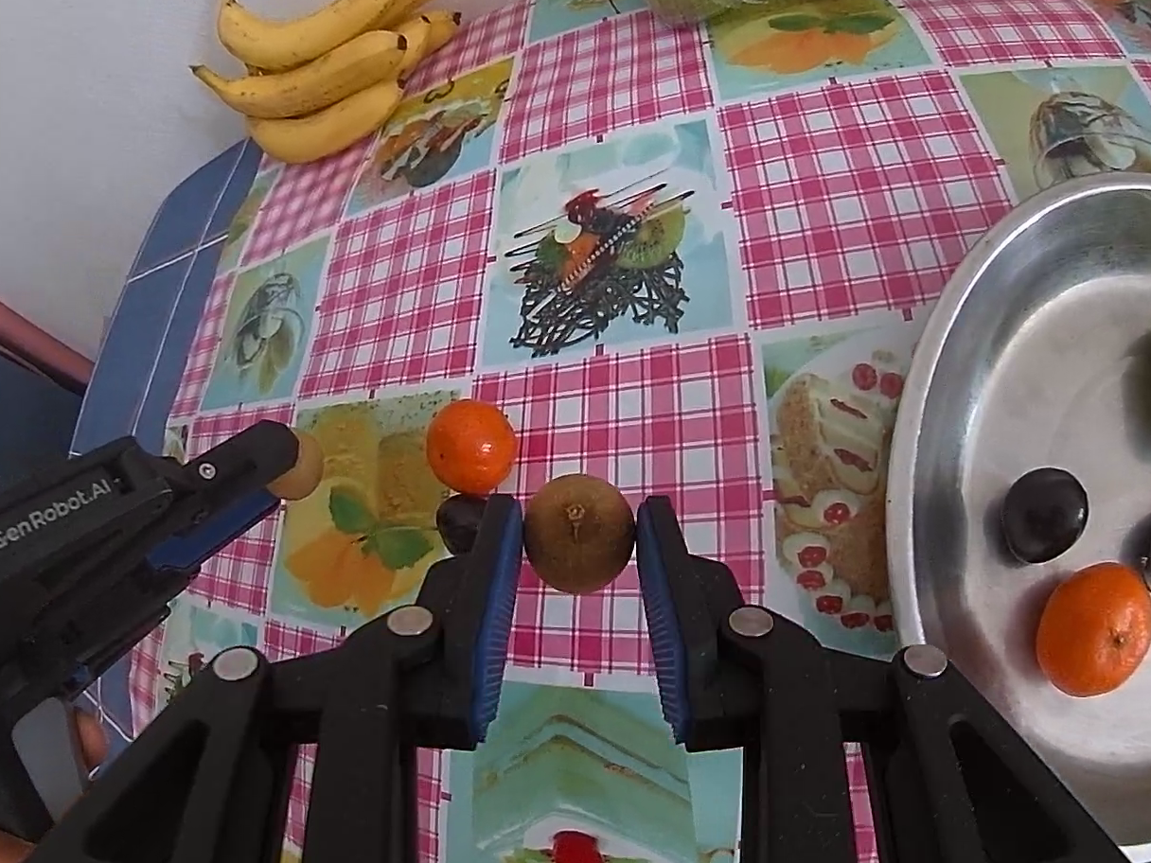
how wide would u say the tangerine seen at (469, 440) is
3.5 centimeters
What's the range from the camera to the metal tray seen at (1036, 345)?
16.0 centimeters
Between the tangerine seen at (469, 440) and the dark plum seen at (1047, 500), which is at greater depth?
the tangerine
